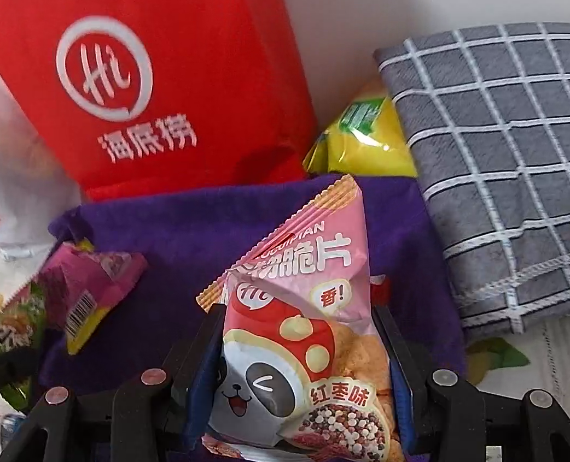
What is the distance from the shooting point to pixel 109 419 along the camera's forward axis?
0.213 ft

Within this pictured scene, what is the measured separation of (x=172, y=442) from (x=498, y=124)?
0.825 feet

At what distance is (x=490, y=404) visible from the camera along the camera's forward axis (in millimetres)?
64

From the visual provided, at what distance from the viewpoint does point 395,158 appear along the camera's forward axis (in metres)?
0.221

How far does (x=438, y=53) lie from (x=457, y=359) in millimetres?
218

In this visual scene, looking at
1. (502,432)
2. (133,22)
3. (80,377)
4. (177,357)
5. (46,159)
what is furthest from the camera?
(46,159)

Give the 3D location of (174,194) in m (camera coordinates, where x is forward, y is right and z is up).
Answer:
(0.271, -0.092, 0.031)

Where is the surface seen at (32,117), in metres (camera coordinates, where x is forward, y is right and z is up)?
(0.224, -0.226, 0.099)

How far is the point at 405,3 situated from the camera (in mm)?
228

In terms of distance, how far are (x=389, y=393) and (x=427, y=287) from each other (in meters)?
0.098

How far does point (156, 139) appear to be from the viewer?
0.771 ft

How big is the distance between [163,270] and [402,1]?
305mm

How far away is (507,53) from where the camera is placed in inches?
7.78

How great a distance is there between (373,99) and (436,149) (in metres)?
0.084

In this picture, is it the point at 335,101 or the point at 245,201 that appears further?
the point at 335,101

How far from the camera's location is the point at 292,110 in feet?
0.769

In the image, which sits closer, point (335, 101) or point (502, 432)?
point (502, 432)

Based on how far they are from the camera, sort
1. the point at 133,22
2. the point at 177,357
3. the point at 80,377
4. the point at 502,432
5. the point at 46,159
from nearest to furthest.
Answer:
1. the point at 502,432
2. the point at 177,357
3. the point at 133,22
4. the point at 80,377
5. the point at 46,159

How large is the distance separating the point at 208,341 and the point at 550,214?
0.202 metres

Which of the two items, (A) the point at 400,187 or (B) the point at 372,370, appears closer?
(B) the point at 372,370

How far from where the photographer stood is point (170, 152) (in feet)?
0.799

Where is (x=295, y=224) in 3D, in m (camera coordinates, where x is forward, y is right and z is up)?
(0.118, 0.004, 0.002)

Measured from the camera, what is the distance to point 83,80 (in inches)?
7.65
